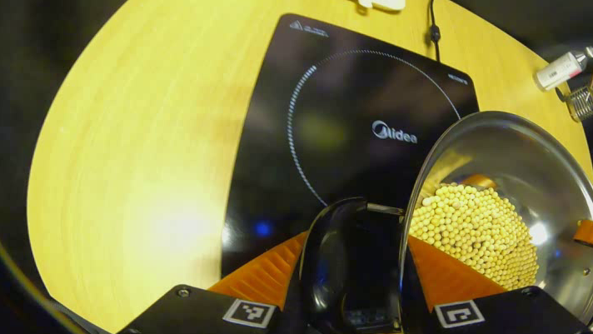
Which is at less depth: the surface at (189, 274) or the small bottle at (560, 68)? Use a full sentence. Of the surface at (189, 274) and the small bottle at (560, 68), the lower depth value goes to the surface at (189, 274).
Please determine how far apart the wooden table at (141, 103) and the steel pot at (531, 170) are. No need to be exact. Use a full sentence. A string stretched from the wooden table at (141, 103) to the steel pot at (531, 170) would measure 15 inches.
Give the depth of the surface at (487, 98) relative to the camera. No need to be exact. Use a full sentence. The estimated depth of the surface at (487, 98) from the camera is 14 inches.
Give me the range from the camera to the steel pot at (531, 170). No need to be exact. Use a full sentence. From the viewpoint of this photo, the steel pot at (531, 170) is 7 inches away.
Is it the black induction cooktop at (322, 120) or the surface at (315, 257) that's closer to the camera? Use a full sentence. Of the black induction cooktop at (322, 120) and the surface at (315, 257), the one in front from the camera's view is the surface at (315, 257).
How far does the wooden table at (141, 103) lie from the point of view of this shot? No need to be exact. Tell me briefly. The depth of the wooden table at (141, 103) is 9 inches.
